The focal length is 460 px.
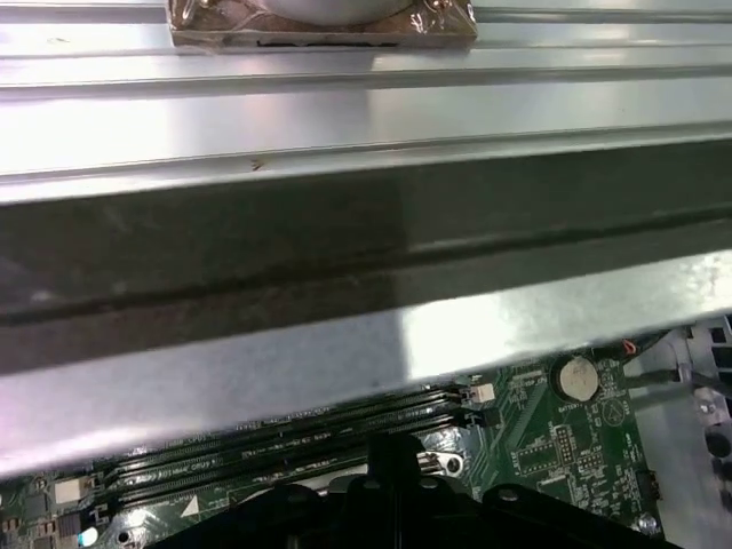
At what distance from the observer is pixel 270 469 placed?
0.17 metres

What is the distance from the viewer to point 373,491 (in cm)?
10.8

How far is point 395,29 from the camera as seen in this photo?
0.23 metres

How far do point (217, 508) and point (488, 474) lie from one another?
0.11 m

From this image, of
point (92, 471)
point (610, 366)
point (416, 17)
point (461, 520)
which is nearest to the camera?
point (461, 520)

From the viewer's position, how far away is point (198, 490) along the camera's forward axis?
0.17 metres

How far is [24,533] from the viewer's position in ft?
0.50

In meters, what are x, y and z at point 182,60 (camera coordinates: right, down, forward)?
(-0.085, -0.103, 0.211)

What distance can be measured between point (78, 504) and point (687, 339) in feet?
0.95

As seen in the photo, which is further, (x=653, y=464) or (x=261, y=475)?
(x=653, y=464)

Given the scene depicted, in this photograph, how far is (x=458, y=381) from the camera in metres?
0.19

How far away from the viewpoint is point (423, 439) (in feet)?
0.61

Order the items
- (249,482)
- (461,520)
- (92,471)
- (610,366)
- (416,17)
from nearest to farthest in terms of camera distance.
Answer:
(461,520)
(92,471)
(249,482)
(610,366)
(416,17)

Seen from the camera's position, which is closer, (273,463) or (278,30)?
(273,463)

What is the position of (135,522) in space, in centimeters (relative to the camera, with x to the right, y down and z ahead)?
(-8.1, 8.6, 15.9)

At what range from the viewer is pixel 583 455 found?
0.20 m

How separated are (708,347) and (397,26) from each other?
0.23 meters

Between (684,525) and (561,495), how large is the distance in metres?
0.09

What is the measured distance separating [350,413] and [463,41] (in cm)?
20.0

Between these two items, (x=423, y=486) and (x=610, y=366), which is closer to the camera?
(x=423, y=486)

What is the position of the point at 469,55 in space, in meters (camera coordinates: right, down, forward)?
(0.058, -0.122, 0.245)

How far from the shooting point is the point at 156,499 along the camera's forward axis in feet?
0.53
